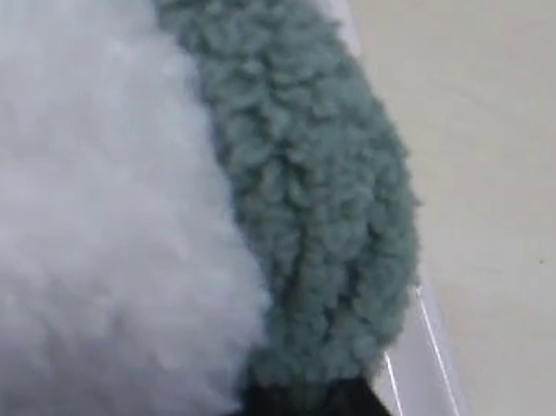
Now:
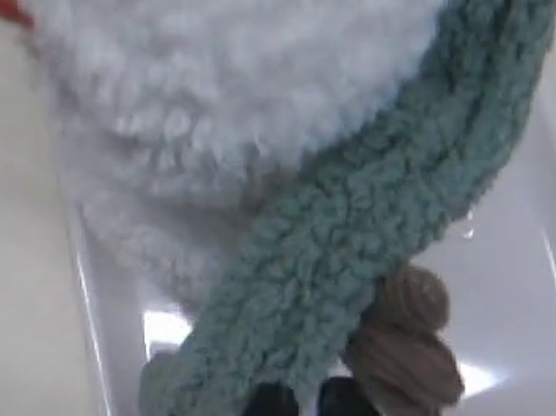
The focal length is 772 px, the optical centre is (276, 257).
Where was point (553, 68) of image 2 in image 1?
[421, 229]
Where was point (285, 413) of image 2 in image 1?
on the gripper
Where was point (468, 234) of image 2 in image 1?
out of view
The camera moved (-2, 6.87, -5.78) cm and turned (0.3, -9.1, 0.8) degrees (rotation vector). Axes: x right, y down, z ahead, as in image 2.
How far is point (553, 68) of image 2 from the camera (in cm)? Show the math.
In image 1: (421, 229)
Lens distortion: small
Corrected for the turn = (421, 229) rotated by (-0.3, 9.1, -0.8) degrees = (553, 229)
Shift in y = 229 - 68 = 161 px
Pixels from centre = 229 - 257 = -28 px
Depth = (focal length * move down - pixels from centre * move ahead) / shift = (772 * 6.87 - (-28) * (-5.78)) / 161 = (5303.64 - 161.84) / 161 = 5141.8 / 161 = 31.9 cm
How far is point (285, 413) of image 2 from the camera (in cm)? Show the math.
In image 1: it moves with the camera, so can't triangulate
Depth ≈ 10.3 cm
